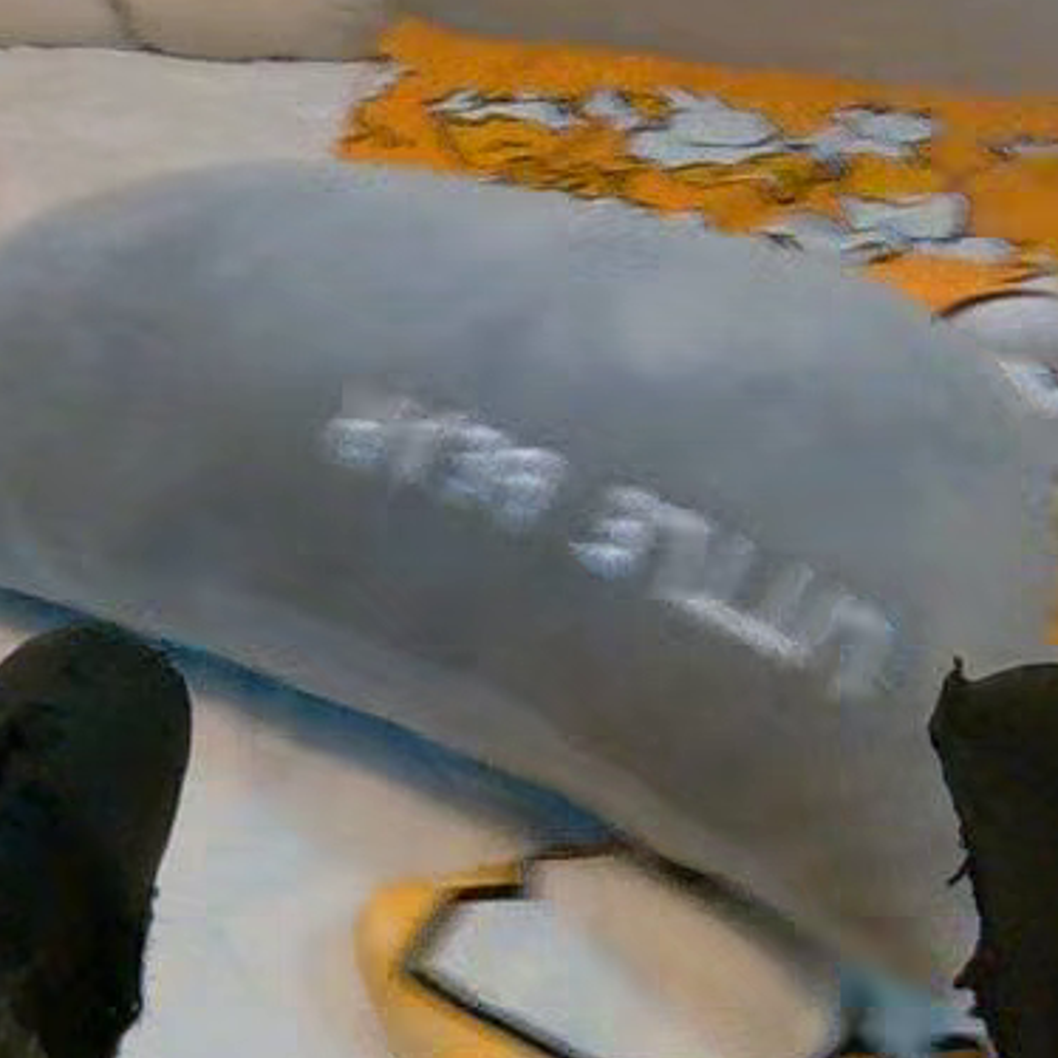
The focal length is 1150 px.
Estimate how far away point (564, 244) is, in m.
0.34
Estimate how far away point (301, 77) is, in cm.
105.3
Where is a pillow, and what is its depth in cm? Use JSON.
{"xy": [612, 499], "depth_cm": 29.1}
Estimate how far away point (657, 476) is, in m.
0.29
